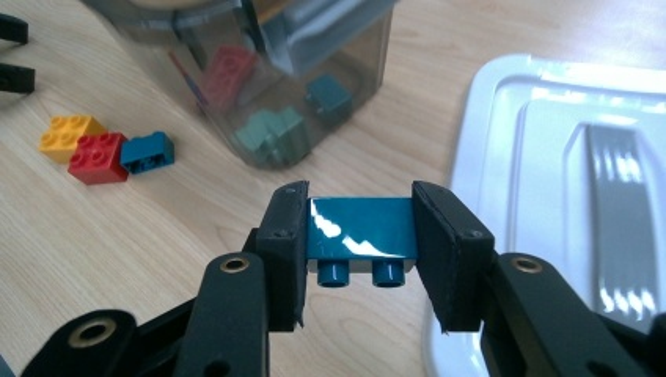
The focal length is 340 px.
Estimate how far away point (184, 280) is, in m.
0.203
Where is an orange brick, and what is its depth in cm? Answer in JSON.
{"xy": [69, 135], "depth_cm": 24.5}
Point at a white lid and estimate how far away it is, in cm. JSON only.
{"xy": [566, 181], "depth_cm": 20.1}
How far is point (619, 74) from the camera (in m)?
0.232
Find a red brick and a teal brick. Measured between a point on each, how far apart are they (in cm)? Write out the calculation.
Red brick: at (98, 157), depth ≈ 23.4 cm
Teal brick: at (148, 151), depth ≈ 23.7 cm
Gap in the image plane ≈ 3.4 cm
Depth gap = 23.7 - 23.4 = 0.3 cm
Straight-line distance = √(gap in the image plane² + depth gap²) = √(3.4² + 0.3²) = 3.4 cm
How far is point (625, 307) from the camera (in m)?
0.166
